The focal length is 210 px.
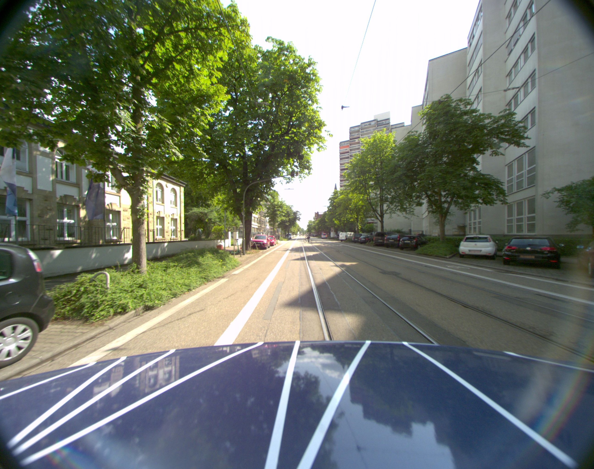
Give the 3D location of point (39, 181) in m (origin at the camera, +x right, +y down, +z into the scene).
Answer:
(-14.48, -3.08, 11.66)

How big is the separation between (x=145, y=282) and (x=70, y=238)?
44.3ft

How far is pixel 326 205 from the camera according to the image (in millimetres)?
54152

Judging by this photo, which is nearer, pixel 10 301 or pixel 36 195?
pixel 10 301

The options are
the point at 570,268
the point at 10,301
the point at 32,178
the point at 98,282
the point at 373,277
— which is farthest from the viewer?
the point at 32,178

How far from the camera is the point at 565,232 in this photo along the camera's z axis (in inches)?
576

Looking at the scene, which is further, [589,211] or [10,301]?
[589,211]

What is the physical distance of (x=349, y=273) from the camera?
8.77 metres

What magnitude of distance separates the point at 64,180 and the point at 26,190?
2314mm

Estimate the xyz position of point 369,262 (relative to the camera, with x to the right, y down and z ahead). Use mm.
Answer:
(3991, 1444, 11597)

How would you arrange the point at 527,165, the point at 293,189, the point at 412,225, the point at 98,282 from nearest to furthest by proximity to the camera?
the point at 98,282 < the point at 527,165 < the point at 293,189 < the point at 412,225

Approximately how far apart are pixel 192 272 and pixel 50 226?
11700 mm

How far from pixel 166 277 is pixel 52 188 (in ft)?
41.3

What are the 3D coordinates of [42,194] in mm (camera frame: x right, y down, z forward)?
(-14458, -2407, 11815)

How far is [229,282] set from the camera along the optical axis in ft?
25.8

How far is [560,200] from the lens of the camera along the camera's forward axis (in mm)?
12983

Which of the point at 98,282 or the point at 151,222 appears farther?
the point at 151,222

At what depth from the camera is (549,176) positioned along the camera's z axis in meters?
14.9

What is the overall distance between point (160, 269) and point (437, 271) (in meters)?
10.6

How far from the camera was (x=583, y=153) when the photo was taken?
46.7 feet

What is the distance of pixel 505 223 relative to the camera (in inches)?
792

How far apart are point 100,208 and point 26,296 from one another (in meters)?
9.54

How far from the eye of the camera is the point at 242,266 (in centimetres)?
1176
